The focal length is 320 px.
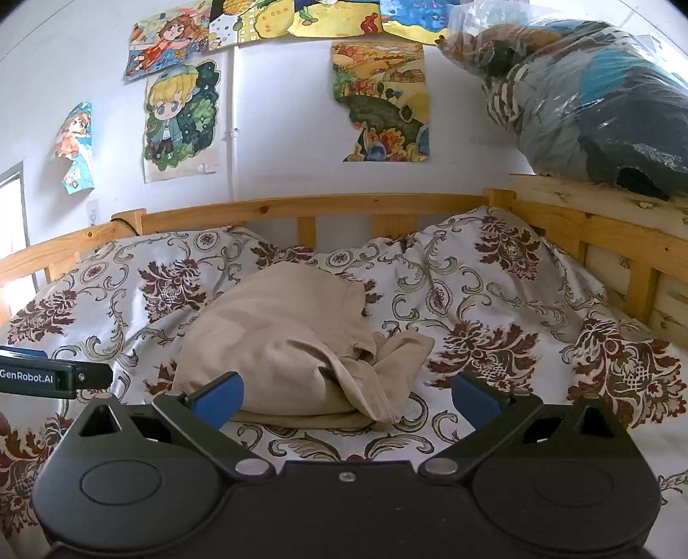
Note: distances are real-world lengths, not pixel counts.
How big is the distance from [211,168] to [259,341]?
2.356ft

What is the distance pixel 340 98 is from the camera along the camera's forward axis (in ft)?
2.615

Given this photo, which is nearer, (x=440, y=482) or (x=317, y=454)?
(x=440, y=482)

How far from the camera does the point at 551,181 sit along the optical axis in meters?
0.612

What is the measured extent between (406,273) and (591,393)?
437 millimetres

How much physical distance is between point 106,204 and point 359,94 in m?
0.885

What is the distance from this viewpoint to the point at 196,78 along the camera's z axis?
757 millimetres

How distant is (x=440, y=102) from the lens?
79.9 centimetres

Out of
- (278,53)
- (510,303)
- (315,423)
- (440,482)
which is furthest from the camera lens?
(278,53)

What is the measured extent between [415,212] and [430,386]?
21.71 inches

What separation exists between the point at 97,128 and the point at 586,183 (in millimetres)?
1379

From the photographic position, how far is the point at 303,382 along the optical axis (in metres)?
0.291

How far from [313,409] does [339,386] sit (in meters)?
0.037

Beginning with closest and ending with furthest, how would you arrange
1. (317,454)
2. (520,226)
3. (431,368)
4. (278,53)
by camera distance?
(317,454) < (431,368) < (520,226) < (278,53)

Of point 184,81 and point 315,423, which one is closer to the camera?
point 315,423

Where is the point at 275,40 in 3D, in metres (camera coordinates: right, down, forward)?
(-0.203, -0.706, 0.735)

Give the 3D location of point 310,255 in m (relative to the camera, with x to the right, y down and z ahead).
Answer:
(-0.082, -0.060, 0.797)

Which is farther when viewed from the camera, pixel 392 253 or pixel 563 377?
pixel 392 253

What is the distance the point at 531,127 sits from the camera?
0.515 m

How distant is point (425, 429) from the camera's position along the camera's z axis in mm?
303

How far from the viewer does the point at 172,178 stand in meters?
0.842

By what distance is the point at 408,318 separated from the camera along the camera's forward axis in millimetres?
540

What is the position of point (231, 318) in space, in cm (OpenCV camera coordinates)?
(-14.3, 4.8, 39.1)
